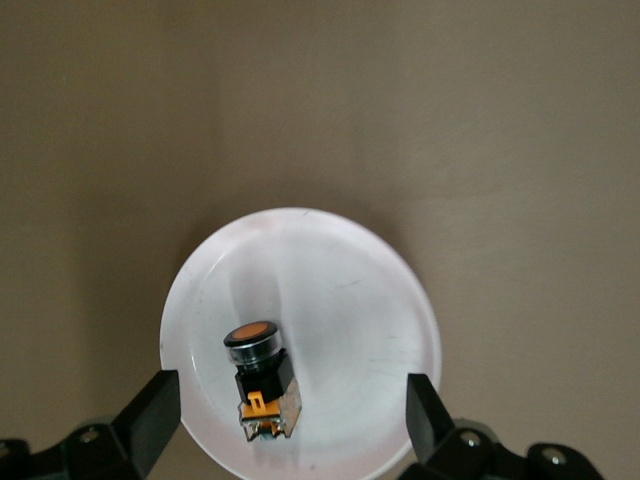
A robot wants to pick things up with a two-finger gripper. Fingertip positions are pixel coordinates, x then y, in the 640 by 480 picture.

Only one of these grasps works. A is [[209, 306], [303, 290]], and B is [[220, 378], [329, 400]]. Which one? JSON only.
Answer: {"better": "B", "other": "misses"}

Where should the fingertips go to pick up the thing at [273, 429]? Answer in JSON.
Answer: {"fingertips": [[229, 372], [312, 366]]}

